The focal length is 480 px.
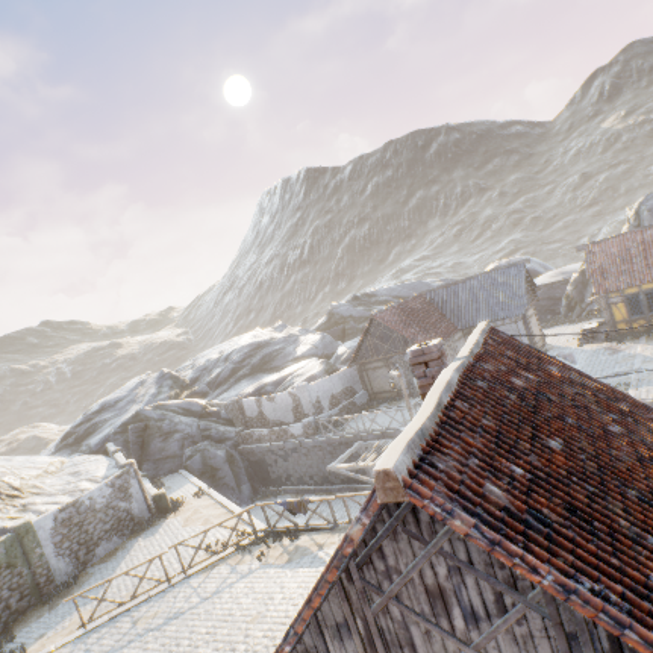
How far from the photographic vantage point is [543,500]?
5.02 m

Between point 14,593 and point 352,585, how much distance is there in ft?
60.4

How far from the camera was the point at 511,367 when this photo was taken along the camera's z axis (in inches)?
357

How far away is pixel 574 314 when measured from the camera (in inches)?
1567

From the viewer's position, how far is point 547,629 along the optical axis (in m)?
4.70

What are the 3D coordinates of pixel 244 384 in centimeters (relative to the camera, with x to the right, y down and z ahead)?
(-730, 523, 4176)

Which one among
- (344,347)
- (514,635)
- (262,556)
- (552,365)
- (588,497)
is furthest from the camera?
(344,347)

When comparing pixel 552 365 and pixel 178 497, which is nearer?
pixel 552 365

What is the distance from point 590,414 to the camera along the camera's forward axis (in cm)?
835

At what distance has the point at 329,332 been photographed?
171 feet

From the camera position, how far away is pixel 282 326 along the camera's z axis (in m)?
51.2

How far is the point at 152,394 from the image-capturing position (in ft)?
127

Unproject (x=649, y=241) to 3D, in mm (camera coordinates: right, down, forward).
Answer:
(18307, -4663, 29716)

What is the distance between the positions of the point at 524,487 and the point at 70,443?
42.9 metres

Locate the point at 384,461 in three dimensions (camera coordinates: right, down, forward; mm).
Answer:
(519, 1275, 4490)

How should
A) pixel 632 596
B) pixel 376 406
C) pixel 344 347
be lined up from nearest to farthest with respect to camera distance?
1. pixel 632 596
2. pixel 376 406
3. pixel 344 347

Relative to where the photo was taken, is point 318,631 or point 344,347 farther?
point 344,347

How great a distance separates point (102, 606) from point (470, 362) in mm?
15975

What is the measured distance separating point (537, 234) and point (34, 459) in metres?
78.5

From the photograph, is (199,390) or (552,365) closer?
(552,365)

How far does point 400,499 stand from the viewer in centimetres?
431

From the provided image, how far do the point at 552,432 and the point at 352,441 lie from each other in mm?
21434

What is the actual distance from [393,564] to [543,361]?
649 cm
